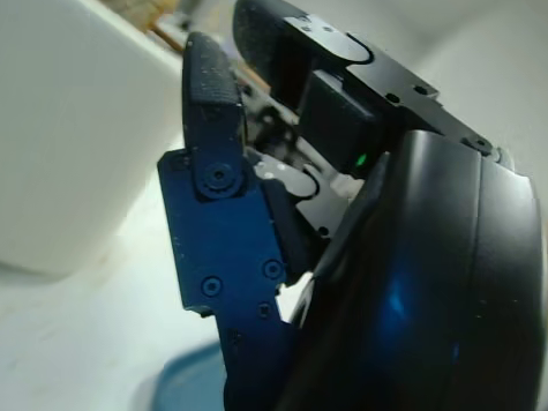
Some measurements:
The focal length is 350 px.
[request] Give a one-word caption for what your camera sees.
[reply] Gripper
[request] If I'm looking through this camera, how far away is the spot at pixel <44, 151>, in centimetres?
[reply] 19 centimetres
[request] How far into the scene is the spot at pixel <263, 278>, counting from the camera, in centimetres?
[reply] 7 centimetres
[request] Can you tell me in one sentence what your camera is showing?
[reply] A black robotic gripper with a small green light fills much of the view, with a blurry pale surface, a large white object on the left and part of something blue at the bottom.
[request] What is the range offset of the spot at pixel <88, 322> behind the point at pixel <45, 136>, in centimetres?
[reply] 4 centimetres
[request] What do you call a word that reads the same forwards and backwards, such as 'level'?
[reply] A palindrome
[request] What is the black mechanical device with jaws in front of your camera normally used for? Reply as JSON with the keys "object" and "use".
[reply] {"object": "robotic gripper", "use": "grasping and holding objects"}
